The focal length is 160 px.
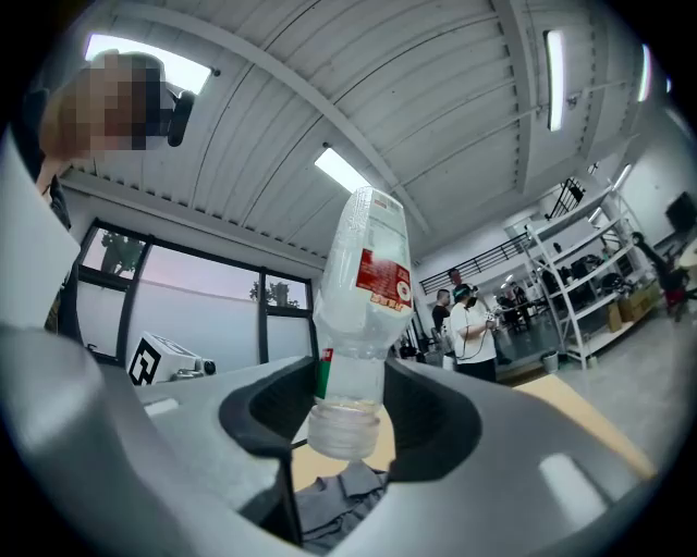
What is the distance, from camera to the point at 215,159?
1.152 m

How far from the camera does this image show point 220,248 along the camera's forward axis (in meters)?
1.966

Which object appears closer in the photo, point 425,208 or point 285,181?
point 285,181

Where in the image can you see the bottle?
(365, 309)

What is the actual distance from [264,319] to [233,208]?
1.575 m

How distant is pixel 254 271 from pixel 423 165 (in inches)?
112.83

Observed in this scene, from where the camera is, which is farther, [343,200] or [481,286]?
[481,286]

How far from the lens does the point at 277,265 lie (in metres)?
2.651

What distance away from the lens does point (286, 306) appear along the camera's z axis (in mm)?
2688

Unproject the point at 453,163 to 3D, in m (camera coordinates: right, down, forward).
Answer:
(1.342, -1.485, 1.674)

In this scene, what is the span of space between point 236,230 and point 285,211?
76.2cm

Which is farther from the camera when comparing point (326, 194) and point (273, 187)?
point (326, 194)

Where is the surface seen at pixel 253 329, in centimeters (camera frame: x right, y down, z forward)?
(-137.4, 72.9, 208.0)

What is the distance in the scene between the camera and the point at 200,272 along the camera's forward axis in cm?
179.5

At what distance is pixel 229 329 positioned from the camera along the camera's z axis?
1.835 metres

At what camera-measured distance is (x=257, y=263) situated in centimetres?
245.9

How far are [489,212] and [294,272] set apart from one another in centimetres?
377.3

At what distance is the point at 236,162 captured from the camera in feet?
4.161
